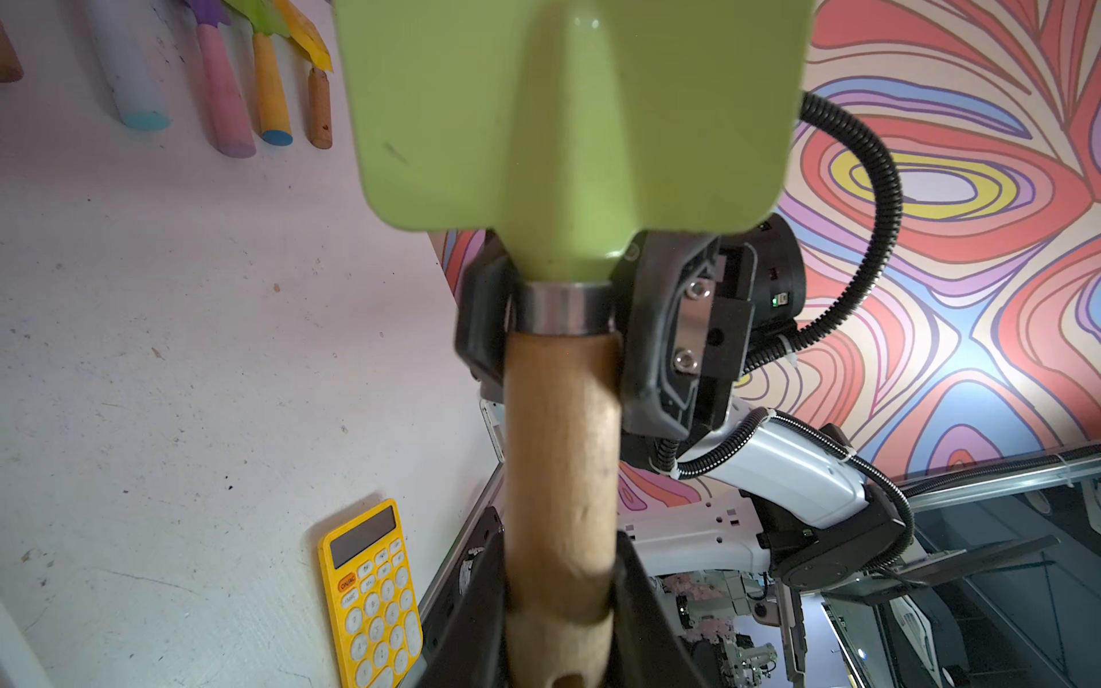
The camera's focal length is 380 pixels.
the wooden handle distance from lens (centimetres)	7
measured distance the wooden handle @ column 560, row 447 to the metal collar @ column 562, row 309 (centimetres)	2
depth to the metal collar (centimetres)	7
